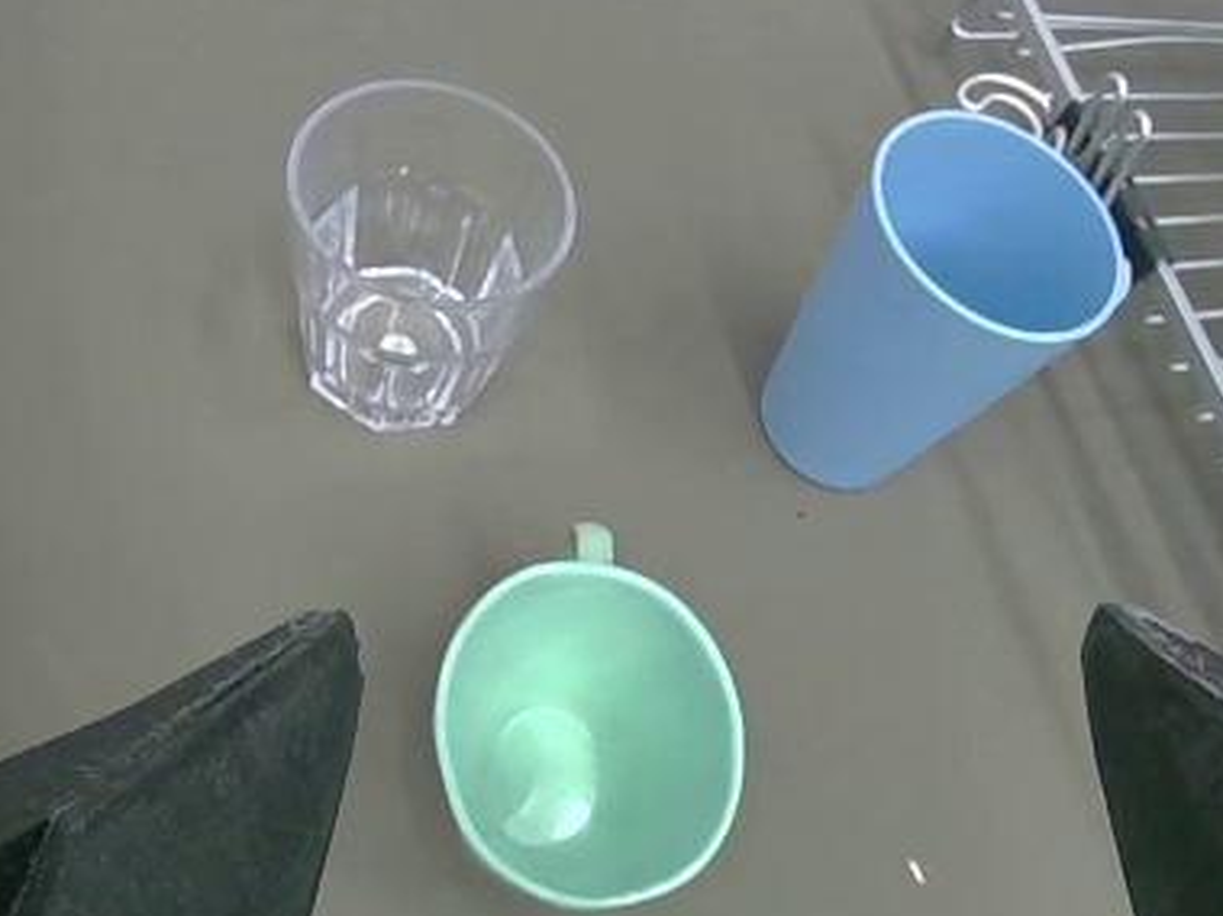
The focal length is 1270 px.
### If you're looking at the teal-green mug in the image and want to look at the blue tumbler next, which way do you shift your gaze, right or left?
Right

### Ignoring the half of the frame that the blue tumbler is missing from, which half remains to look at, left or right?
Right

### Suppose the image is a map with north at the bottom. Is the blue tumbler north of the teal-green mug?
No

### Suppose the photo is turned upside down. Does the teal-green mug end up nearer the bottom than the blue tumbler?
No

